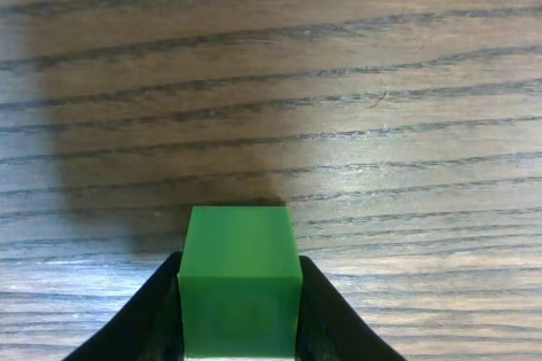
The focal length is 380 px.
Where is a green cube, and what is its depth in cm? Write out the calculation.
Position in the image: (241, 279)
Edges: (179, 281), (301, 281)
Span in pixels = 301 - 179 = 122 px
Actual span ≈ 2.6 cm
Depth = focal length × actual span / span in pixels = 380 × 2.6 / 122 = 8.1 cm
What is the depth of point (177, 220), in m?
0.106
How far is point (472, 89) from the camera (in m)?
0.094
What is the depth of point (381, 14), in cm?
8.5
